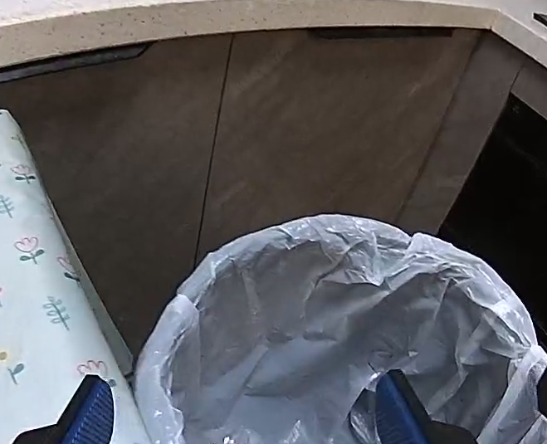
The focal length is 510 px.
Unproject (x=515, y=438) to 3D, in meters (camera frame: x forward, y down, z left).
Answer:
(0.283, 0.137, -0.159)

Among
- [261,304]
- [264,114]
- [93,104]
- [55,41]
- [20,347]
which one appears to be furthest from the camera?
[264,114]

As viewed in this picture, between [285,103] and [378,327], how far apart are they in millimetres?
367

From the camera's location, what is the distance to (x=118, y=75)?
485 mm

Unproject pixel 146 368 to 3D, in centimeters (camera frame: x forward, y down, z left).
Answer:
(24.7, 7.4, 6.4)

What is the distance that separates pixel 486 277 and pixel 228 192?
17.67 inches

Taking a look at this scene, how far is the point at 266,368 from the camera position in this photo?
0.438 metres

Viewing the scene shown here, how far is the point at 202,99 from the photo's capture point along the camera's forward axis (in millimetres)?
575

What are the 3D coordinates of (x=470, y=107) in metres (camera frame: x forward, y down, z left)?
(0.889, -0.215, -0.368)

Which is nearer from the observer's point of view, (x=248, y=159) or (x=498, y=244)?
(x=248, y=159)

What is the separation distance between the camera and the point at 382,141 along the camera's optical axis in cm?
86.3

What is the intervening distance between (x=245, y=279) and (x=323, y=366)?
0.148 metres

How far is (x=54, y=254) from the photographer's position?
290 mm

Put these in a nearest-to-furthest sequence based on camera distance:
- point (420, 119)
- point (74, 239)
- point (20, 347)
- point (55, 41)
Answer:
point (20, 347) → point (55, 41) → point (74, 239) → point (420, 119)

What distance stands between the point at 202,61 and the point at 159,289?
38.4 cm

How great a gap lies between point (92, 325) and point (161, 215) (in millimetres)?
411

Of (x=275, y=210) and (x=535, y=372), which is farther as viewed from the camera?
(x=275, y=210)

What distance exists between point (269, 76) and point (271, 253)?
34.1cm

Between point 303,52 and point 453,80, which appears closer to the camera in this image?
point 303,52

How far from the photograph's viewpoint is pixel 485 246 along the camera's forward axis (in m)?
0.954

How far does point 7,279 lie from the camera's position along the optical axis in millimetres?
267

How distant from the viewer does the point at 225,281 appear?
1.032ft

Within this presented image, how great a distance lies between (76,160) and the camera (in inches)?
20.63
